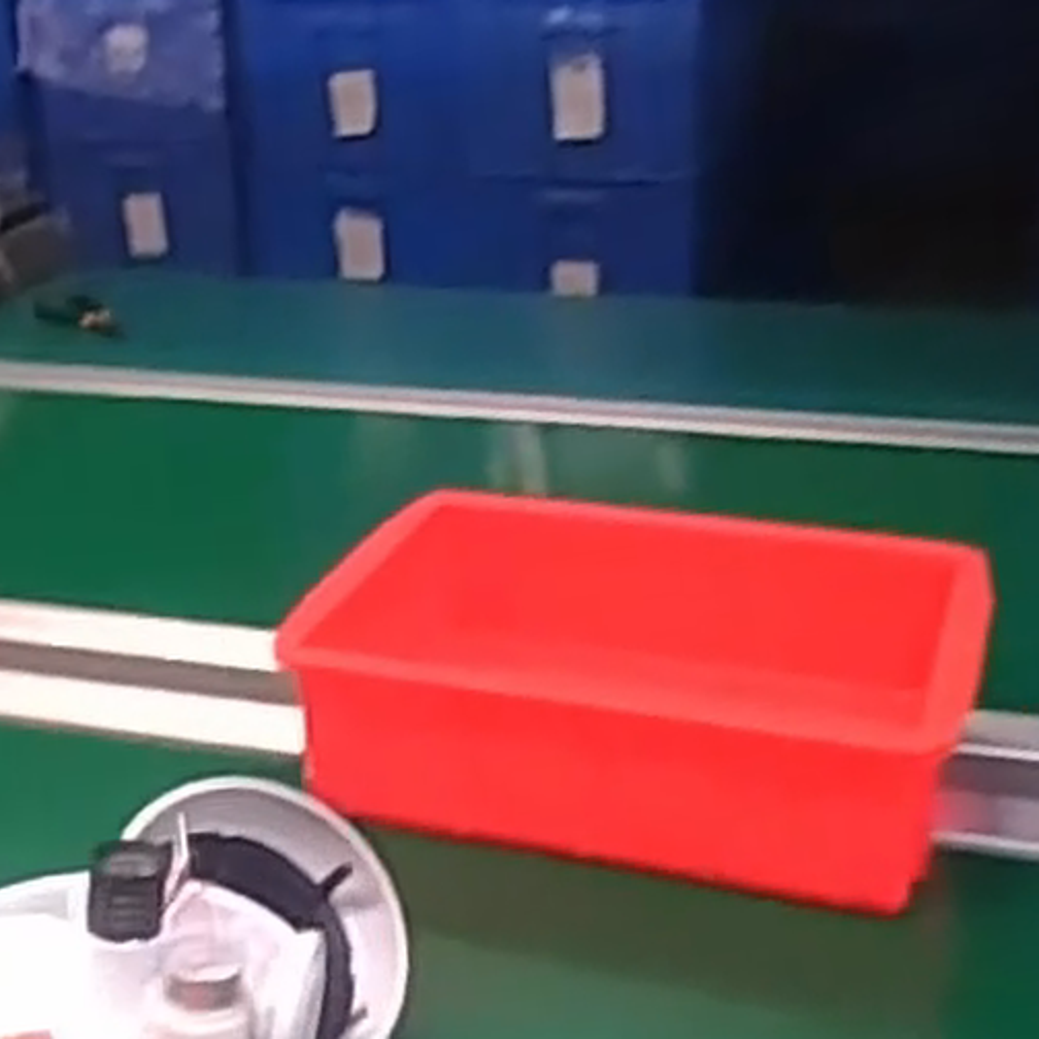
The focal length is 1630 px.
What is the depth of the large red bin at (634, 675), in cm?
77.2
